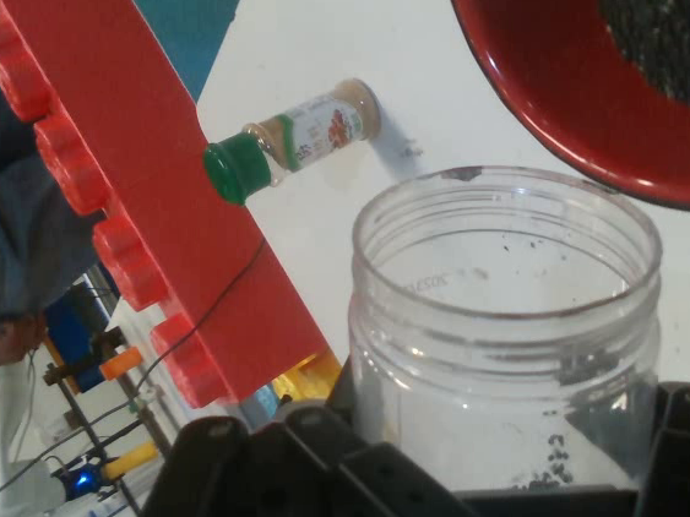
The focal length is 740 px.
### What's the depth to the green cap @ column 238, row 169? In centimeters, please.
approximately 38.9 cm

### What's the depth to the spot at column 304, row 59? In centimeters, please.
approximately 47.1 cm

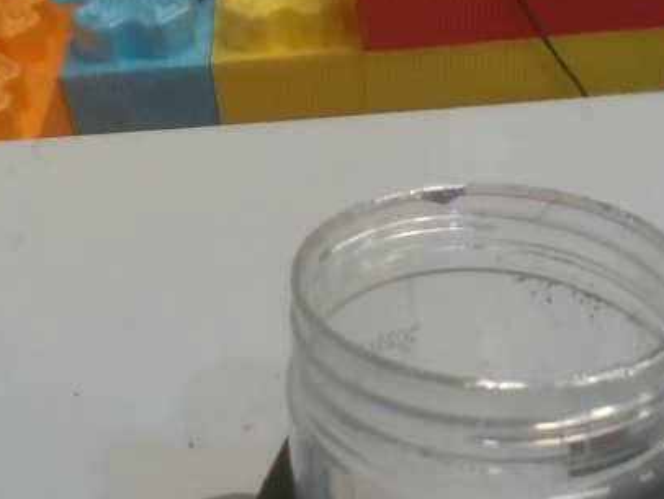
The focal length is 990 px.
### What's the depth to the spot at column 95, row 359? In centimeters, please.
approximately 53.5 cm

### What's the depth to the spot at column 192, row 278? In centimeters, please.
approximately 58.2 cm

